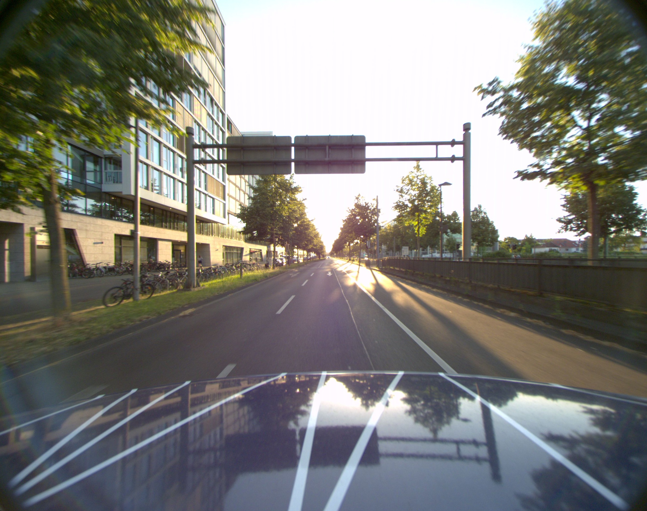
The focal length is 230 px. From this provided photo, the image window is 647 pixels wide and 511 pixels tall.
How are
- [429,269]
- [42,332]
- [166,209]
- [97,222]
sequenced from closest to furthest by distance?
1. [42,332]
2. [429,269]
3. [97,222]
4. [166,209]

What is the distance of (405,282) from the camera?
528 inches

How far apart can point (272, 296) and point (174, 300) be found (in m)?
3.60

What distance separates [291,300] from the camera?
883cm

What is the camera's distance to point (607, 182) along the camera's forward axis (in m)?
4.44

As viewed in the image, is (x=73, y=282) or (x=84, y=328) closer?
(x=84, y=328)

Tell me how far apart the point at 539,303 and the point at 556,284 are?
62 centimetres

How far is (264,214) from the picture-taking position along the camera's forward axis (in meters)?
22.8

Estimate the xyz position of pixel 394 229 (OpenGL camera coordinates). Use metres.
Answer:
(16.21, 6.72, -53.14)

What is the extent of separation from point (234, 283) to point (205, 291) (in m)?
2.65

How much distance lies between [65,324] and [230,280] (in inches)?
355

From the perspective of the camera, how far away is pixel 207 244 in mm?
36225

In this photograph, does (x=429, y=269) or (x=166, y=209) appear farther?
(x=166, y=209)

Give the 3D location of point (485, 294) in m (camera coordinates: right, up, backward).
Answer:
(5.29, -1.19, -7.46)

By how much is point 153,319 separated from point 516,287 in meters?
9.95

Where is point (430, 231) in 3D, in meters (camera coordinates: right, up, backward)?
(17.20, 4.33, -36.83)

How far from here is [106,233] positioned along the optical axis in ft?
63.5

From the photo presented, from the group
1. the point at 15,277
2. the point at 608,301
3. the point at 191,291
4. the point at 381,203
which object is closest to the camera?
the point at 608,301

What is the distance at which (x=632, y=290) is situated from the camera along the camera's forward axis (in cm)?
397

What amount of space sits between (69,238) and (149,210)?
7190 mm

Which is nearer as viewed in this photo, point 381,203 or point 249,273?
point 249,273

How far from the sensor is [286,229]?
108 ft

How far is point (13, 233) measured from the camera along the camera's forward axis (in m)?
14.2
